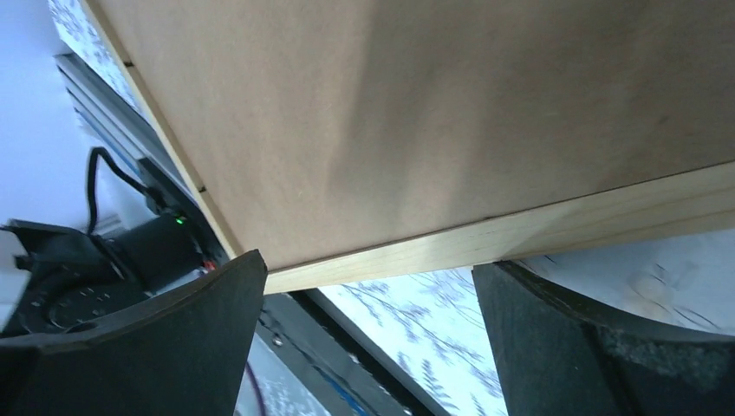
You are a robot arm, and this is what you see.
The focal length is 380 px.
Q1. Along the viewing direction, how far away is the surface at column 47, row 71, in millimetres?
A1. roughly 466 millimetres

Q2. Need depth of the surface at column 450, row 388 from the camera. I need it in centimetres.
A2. roughly 20.6 centimetres

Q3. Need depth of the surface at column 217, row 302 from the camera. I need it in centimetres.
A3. roughly 10.3 centimetres

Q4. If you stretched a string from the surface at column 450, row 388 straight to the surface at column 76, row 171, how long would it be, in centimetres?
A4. roughly 62.5 centimetres

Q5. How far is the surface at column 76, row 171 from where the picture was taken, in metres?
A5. roughly 0.561 metres

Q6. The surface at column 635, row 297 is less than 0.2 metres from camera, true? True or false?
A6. true

